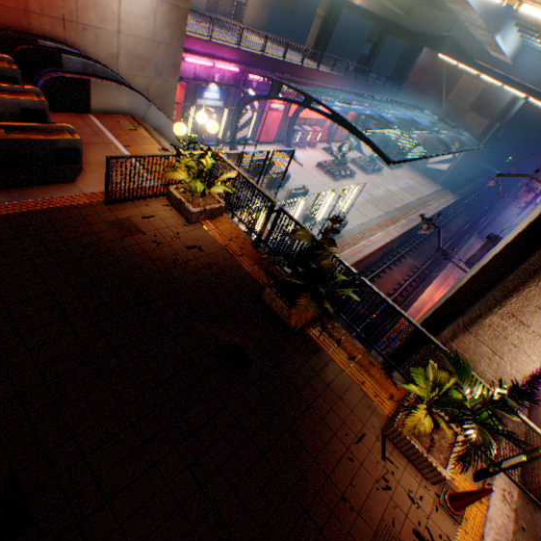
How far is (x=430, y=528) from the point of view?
4614mm

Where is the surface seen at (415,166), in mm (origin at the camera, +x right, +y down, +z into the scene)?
(20881, -15106, 43132)

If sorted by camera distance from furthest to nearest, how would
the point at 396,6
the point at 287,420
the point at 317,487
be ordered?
the point at 396,6 → the point at 287,420 → the point at 317,487

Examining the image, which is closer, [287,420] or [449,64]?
[287,420]

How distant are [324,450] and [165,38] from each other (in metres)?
16.7

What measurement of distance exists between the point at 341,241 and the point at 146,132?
1520cm

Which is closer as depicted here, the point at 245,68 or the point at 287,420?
the point at 287,420

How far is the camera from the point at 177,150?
266 inches

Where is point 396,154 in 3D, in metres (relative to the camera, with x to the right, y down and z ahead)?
(16.34, -15.12, 38.93)

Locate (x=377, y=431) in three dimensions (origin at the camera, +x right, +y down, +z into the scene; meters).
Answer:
(1.88, 2.80, 5.41)

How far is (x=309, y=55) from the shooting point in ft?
127

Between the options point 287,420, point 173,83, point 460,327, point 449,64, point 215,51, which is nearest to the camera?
point 287,420

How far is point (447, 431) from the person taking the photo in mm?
4604

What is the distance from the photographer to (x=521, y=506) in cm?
532

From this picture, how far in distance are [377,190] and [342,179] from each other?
4426mm

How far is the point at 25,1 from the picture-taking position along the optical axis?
397 inches

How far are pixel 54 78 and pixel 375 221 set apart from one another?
23400mm

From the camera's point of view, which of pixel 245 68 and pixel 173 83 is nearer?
pixel 173 83

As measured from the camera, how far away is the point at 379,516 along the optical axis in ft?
14.7

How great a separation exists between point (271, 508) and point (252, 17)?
5395 centimetres

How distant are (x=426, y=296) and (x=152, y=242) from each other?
19428mm

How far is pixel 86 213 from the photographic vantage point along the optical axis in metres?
6.66

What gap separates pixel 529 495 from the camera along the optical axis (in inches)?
212
